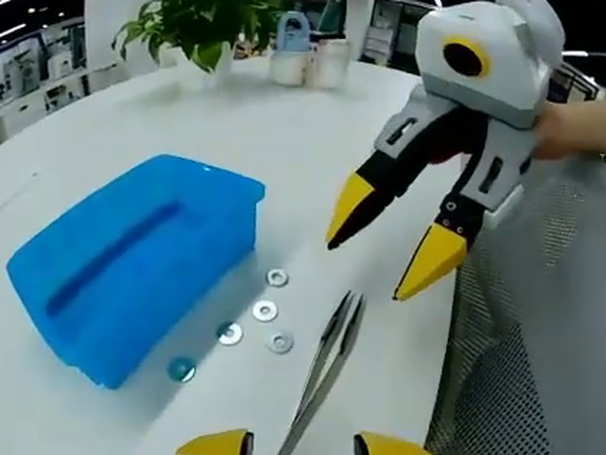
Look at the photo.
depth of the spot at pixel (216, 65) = 57.9 cm.
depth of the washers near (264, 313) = 19.1 cm.
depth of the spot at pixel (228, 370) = 15.6 cm.
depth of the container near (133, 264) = 21.2 cm.
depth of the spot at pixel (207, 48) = 55.3 cm.
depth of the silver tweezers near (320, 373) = 15.9 cm.
